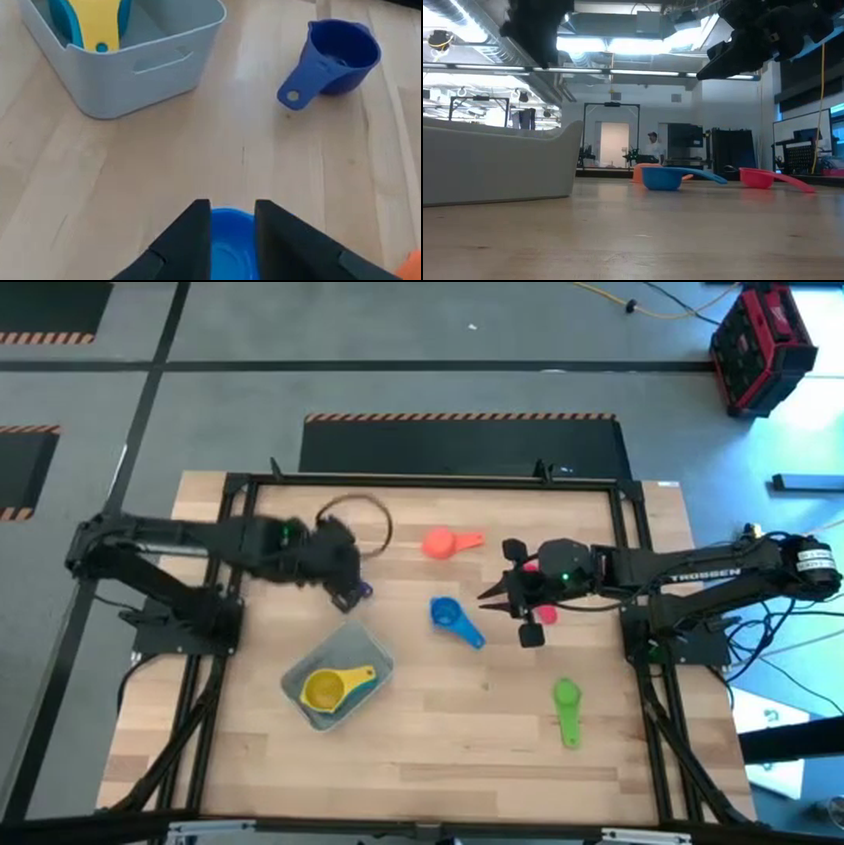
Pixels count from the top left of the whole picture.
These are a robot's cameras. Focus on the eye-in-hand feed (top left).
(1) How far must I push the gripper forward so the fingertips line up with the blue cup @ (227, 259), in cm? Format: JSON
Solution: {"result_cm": 13.2}
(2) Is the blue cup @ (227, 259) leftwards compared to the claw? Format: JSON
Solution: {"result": false}
